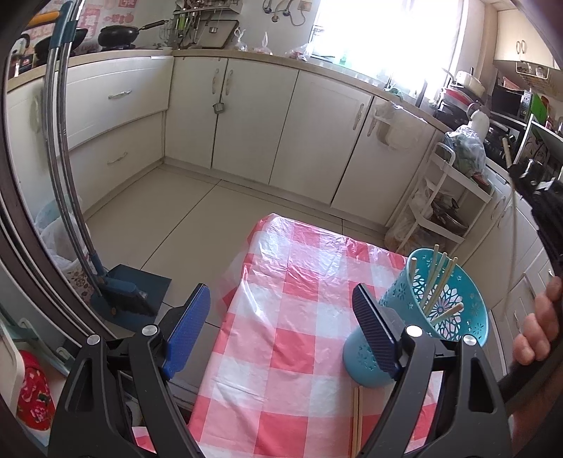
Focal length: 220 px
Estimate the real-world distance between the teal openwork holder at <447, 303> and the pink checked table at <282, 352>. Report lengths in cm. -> About 21.9 cm
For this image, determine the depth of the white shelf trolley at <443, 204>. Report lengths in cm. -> About 89.4 cm
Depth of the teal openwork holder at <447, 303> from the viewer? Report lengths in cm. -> About 20.1 cm
